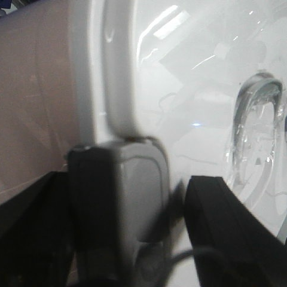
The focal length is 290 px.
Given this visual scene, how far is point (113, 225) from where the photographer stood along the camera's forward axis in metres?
0.09

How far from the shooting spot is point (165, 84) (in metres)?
0.11

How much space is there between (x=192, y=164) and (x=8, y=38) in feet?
0.29

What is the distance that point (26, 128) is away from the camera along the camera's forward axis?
11.2 cm

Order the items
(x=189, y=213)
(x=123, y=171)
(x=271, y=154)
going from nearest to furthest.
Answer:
(x=123, y=171) < (x=189, y=213) < (x=271, y=154)

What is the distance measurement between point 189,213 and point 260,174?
13.2cm

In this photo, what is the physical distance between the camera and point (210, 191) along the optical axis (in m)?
0.10

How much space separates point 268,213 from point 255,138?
82 mm

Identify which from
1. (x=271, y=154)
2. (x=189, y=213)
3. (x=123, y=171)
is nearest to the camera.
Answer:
(x=123, y=171)

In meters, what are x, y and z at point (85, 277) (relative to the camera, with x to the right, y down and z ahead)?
(-0.019, 0.044, 0.100)

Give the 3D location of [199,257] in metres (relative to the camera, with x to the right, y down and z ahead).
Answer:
(0.016, 0.032, 0.086)

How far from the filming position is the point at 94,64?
9.2 centimetres

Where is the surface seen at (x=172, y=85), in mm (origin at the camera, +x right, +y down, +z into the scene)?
(11, -22, 111)

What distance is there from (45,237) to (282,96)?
0.20 m

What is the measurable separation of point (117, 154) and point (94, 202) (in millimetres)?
18

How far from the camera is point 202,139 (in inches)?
5.33

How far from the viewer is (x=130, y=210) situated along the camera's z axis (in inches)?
3.56

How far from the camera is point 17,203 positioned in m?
0.08

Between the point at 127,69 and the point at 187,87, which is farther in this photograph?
the point at 187,87

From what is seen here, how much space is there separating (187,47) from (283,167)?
0.19 m

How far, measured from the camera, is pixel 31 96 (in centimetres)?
10.6

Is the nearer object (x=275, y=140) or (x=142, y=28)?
(x=142, y=28)

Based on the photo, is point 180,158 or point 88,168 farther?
point 180,158
